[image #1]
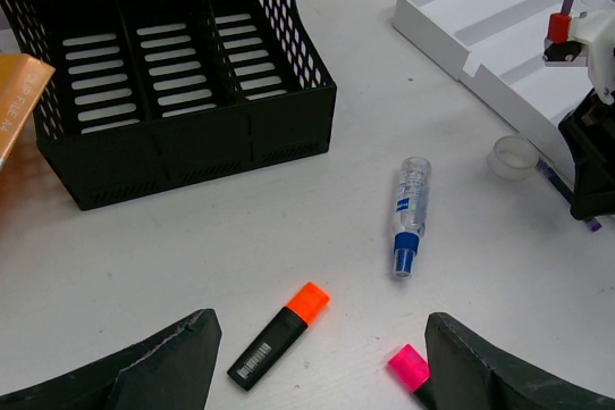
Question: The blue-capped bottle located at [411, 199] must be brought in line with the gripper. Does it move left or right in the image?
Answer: Left.

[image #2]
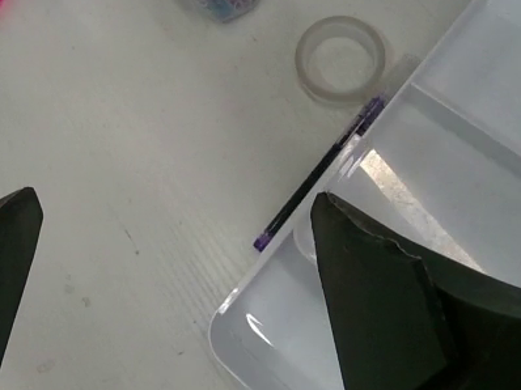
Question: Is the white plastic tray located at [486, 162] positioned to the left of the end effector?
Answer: No.

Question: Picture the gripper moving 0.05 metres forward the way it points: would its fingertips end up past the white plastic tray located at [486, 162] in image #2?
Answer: No.

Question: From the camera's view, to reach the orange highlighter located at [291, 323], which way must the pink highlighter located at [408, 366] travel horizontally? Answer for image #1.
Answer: Left.

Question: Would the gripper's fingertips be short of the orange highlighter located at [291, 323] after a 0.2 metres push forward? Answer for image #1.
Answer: No.

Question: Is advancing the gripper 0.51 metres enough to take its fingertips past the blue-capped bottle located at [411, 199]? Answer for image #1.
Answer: Yes.

